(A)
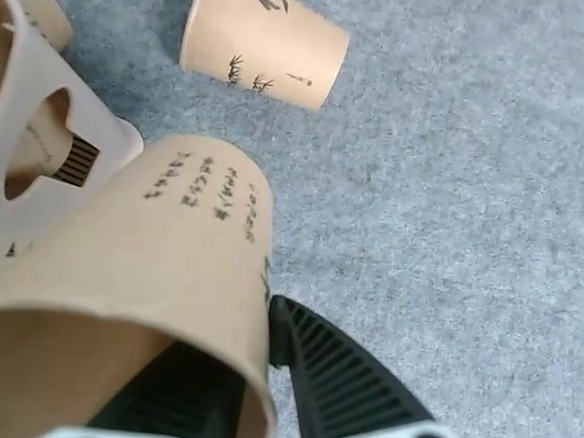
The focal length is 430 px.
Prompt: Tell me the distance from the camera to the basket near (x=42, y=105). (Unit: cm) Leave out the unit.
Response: 16.6

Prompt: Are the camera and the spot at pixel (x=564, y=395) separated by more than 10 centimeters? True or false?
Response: true

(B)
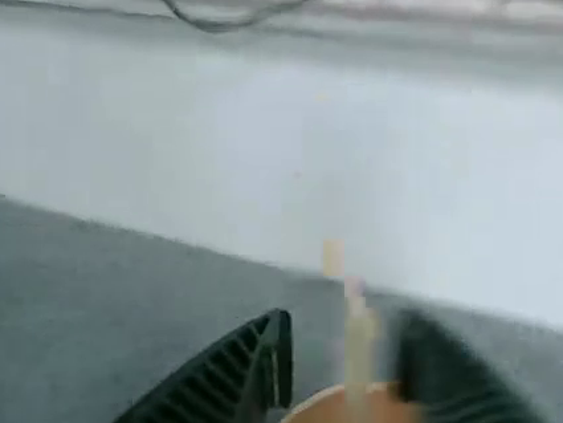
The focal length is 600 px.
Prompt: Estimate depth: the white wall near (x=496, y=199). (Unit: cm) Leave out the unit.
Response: 39.7

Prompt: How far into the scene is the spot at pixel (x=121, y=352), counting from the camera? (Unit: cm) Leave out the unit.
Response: 49.5

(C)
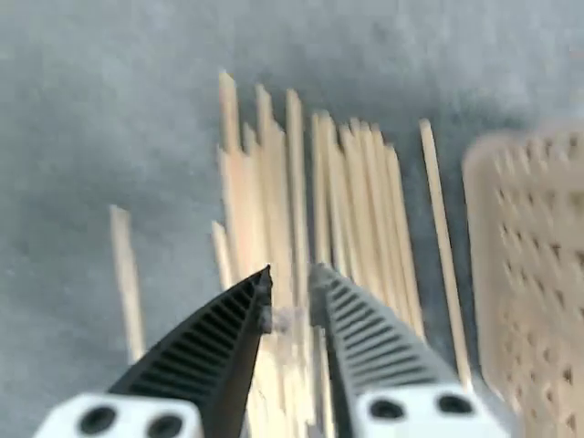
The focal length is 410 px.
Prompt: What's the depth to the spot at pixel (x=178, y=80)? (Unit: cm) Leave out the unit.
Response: 23.7

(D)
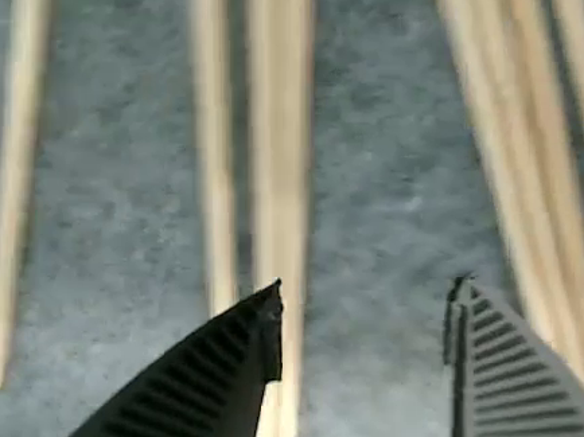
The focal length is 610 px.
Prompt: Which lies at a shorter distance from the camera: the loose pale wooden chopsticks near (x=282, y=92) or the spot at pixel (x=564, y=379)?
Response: spot at pixel (x=564, y=379)

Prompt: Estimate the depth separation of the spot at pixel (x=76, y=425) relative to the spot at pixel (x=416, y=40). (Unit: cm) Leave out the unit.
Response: 5.1

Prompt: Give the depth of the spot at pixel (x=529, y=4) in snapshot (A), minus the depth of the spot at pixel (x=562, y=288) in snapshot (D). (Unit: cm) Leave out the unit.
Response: 17.4

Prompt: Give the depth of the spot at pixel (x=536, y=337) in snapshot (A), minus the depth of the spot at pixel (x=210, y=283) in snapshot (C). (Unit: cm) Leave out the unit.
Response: 6.9

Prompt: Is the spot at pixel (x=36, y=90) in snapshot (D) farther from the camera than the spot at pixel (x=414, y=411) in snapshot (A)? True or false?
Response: true

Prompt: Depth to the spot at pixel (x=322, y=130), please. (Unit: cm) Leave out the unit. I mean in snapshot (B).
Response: 42.9

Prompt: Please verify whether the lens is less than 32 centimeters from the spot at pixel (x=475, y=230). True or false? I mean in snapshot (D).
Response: true

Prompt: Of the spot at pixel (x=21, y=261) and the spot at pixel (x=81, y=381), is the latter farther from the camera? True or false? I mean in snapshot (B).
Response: false

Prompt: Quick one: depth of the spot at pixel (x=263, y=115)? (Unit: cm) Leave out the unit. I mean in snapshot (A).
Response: 29.9

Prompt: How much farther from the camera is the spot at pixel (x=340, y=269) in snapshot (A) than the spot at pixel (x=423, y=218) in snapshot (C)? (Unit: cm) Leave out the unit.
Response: 8.2

